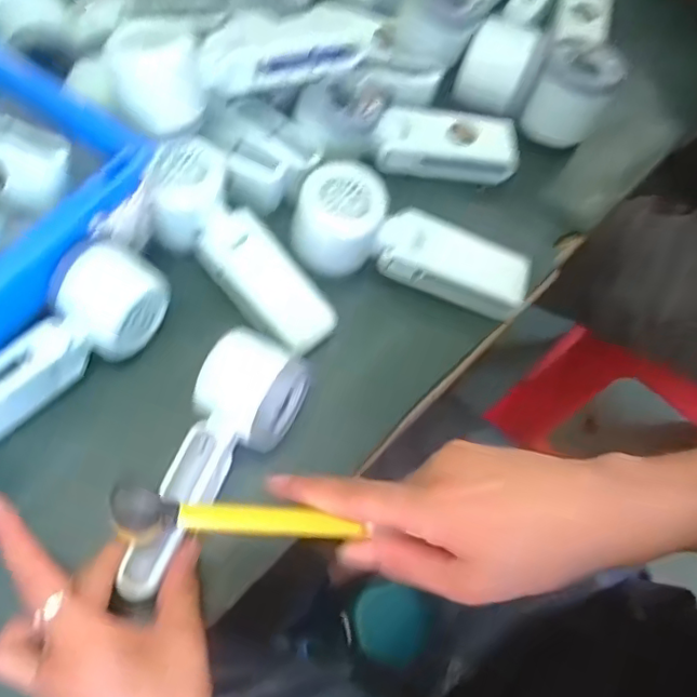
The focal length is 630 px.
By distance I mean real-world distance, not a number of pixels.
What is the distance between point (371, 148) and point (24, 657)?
0.404 metres

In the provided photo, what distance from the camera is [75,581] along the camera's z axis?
28.6cm

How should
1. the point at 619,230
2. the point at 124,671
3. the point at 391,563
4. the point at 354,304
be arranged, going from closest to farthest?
the point at 124,671, the point at 391,563, the point at 354,304, the point at 619,230

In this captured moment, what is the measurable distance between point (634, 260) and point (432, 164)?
0.343 metres

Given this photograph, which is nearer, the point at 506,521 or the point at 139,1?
the point at 506,521

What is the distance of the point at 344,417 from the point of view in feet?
1.402

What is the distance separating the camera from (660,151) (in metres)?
0.571

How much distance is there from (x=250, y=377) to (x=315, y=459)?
0.080 meters

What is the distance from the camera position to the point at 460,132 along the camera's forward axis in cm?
51.6

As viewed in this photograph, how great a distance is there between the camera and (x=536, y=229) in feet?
1.705

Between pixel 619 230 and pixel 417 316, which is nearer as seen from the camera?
pixel 417 316

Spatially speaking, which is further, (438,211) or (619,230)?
(619,230)

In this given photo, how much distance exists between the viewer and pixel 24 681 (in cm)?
28.2

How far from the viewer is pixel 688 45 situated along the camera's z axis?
0.614 metres

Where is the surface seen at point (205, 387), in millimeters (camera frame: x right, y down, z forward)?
(-87, 26, 369)

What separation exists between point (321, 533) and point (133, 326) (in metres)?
0.183

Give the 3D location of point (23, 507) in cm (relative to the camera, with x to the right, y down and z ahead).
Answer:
(-20.8, 10.2, 36.6)

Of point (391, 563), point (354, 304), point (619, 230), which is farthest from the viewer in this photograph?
point (619, 230)

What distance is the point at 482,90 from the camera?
0.554 metres

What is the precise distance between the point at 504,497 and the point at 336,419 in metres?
0.155

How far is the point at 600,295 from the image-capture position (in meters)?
0.759

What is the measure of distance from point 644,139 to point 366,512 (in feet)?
1.359

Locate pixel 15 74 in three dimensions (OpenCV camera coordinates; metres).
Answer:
(-0.210, -0.166, 0.406)
